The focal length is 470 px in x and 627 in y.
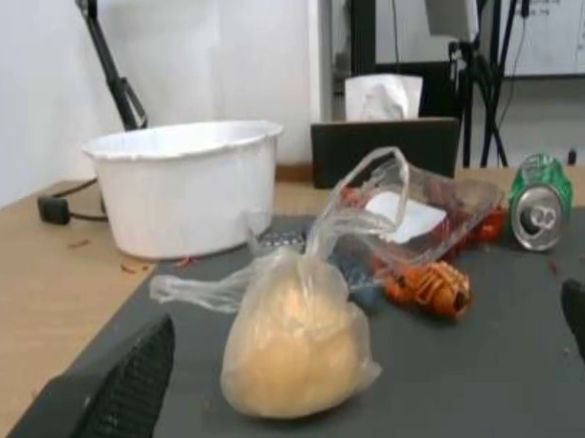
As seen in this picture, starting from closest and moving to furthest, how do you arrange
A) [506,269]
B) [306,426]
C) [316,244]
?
[306,426]
[316,244]
[506,269]

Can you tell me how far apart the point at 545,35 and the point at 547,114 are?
16.48 inches

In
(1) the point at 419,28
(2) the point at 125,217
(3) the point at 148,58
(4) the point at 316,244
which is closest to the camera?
(4) the point at 316,244

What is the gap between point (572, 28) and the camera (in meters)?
2.333

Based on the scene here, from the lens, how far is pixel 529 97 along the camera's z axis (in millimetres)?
2626

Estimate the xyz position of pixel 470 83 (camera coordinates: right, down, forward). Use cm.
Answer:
(81.2, -46.1, 212.2)

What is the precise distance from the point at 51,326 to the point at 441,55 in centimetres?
248.3

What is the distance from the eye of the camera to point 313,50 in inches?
31.45

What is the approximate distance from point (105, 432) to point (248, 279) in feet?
0.669

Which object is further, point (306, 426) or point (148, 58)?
point (148, 58)

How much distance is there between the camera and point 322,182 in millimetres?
750

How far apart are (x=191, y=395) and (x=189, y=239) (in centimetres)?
21.8

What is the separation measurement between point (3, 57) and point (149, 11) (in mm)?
278

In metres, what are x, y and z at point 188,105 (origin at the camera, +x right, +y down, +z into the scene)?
(-0.186, -0.150, 0.868)

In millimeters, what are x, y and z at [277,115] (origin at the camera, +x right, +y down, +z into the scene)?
(-25, -131, 815)

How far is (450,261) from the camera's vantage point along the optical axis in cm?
46.4

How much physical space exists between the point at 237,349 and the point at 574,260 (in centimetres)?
36.5

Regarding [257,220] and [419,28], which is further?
[419,28]

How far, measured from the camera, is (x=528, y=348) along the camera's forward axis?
0.318 meters

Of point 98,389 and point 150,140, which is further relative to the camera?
point 150,140

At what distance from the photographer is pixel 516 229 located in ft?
1.558

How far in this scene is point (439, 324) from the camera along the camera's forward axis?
1.171ft

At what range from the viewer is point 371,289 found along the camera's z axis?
371 millimetres
